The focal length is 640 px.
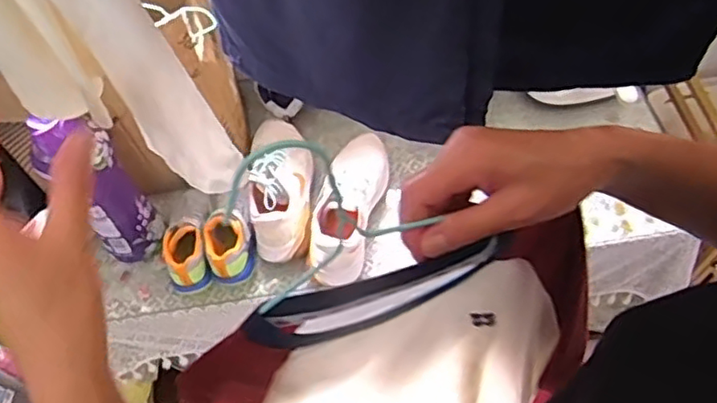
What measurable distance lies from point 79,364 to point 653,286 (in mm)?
1237

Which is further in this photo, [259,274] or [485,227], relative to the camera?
[259,274]

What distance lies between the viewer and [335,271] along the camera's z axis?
3.523ft

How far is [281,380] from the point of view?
49.9cm

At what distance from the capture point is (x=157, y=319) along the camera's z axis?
1.12 meters

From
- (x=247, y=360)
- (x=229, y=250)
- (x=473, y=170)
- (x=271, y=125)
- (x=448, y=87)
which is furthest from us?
(x=271, y=125)

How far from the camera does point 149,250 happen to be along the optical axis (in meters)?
1.17

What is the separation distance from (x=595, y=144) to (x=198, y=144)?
289mm

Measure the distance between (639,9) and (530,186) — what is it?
0.34 m

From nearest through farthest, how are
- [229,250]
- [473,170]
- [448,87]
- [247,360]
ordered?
[473,170]
[247,360]
[448,87]
[229,250]

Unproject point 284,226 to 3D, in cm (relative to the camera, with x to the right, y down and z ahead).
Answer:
(-12.7, 4.3, 109.0)

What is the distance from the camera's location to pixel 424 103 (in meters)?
0.55

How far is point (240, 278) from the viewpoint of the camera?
3.690 feet

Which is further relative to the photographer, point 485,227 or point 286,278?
point 286,278

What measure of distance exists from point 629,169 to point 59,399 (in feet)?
1.13

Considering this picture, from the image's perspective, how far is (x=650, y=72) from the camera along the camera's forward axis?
2.053 ft

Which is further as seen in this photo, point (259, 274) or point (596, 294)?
point (596, 294)

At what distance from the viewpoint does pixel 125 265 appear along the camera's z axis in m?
1.18

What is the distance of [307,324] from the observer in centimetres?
41.2

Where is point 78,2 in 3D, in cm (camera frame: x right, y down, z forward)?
(-16.6, -11.8, 37.9)

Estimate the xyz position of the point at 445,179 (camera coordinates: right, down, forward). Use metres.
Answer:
(0.050, -0.013, 0.369)

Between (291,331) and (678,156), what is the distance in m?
0.27

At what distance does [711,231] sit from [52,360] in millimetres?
430
